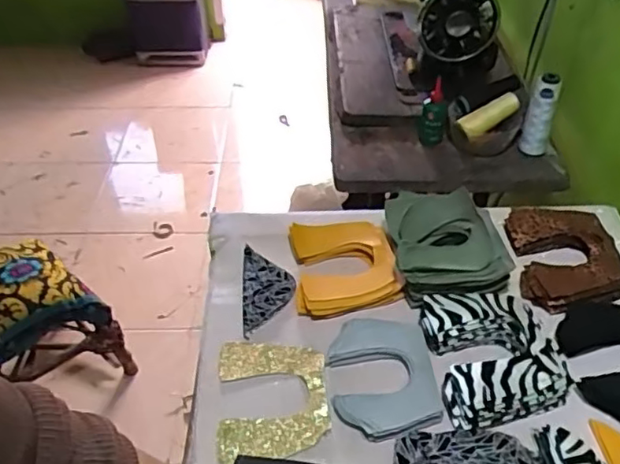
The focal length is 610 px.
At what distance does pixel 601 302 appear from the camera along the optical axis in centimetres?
76.7

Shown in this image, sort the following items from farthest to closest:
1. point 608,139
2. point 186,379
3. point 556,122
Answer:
point 186,379 → point 556,122 → point 608,139

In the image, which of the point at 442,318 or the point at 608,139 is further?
the point at 608,139

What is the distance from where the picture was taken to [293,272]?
839 millimetres

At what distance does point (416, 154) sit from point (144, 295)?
1000 mm

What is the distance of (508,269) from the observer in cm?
78.3

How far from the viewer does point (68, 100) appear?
263.5 cm

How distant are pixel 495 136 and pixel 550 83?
0.388 feet

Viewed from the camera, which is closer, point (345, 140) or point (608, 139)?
point (608, 139)

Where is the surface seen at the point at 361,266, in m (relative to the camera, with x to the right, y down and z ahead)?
(0.071, 0.048, 0.842)

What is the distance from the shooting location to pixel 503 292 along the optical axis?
76.9 cm

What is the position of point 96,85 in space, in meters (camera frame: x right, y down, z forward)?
(-0.936, -0.643, 2.687)

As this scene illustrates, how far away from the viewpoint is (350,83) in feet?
3.948

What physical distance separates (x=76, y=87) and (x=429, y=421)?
2462 millimetres

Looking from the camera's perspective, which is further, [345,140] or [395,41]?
[395,41]

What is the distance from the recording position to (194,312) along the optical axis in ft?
5.569

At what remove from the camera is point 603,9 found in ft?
3.149

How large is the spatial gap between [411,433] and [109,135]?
6.808 feet

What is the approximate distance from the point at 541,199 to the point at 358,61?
0.472 metres

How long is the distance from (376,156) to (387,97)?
0.151 meters

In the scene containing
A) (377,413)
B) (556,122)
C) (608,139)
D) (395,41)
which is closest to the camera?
(377,413)

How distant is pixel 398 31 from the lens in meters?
1.320

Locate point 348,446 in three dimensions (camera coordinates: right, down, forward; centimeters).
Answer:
(4.1, 22.6, 64.0)
